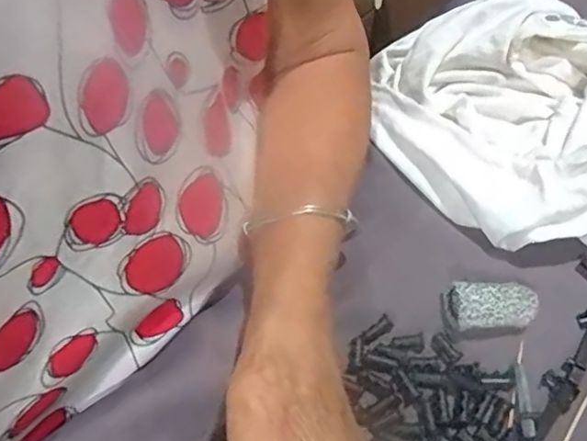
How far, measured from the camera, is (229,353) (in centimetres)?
27.9

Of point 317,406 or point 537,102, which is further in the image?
point 537,102

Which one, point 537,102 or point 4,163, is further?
point 537,102

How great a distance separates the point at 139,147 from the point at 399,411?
0.17 metres

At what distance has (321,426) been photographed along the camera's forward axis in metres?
0.21

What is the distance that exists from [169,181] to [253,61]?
89 millimetres

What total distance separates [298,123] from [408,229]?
0.288 ft

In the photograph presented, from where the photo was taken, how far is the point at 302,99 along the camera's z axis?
31.7 centimetres

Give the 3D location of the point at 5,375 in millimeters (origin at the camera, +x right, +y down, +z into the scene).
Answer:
(-104, 57, 229)

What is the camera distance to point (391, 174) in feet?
1.12

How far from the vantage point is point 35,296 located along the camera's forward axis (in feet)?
0.74

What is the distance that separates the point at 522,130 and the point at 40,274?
0.814ft

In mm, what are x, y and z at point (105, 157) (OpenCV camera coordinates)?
(-64, -22, 210)

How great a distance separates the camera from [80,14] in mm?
182

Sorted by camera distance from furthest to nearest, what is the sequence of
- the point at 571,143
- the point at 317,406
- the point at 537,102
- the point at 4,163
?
the point at 537,102 → the point at 571,143 → the point at 317,406 → the point at 4,163

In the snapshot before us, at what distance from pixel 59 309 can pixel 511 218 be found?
0.21m

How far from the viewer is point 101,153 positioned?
0.683 feet

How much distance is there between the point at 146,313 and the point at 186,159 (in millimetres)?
75

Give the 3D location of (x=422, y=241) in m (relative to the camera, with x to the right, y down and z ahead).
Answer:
(0.076, 0.012, 0.322)

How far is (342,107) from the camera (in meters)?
0.32

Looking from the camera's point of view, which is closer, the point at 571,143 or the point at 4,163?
the point at 4,163

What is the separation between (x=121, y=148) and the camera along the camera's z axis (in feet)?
0.70

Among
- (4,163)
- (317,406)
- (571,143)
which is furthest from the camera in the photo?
(571,143)
